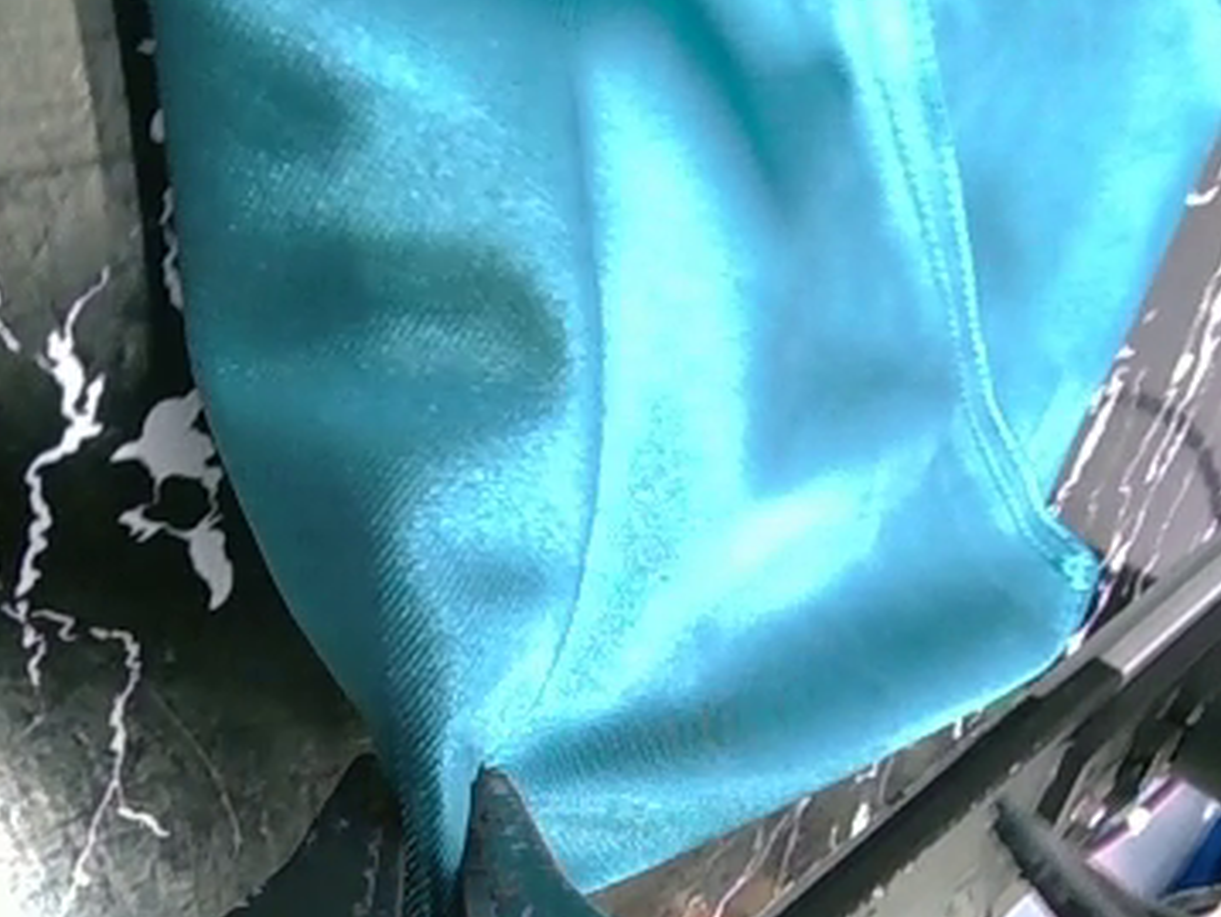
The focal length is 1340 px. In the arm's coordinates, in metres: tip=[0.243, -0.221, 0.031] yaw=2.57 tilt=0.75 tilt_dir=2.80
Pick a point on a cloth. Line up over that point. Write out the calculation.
Cloth: at (680, 165)
Spot straight below the gripper: (325, 683)
Offset right in the image ≈ 0.049 m
Offset up in the image ≈ 0.054 m
Image right, in the arm's axes = (cos(yaw), sin(yaw)) = (cos(2.57), sin(2.57)) = (-0.841, 0.541)
Image up, in the arm's axes = (-sin(yaw), cos(yaw)) = (-0.541, -0.841)
Move = offset right × image right + offset up × image up = 0.049 × (-0.841, 0.541) + 0.054 × (-0.541, -0.841) = (-0.070, -0.019) m
Target = tip + move = (0.243, -0.221) + (-0.070, -0.019) = (0.173, -0.240) m
Length of the move = √((-0.070)² + (-0.019)²) = 0.073 m
Lined up before moving (within 0.02 m)? 0.073 ≥ 0.02, so no
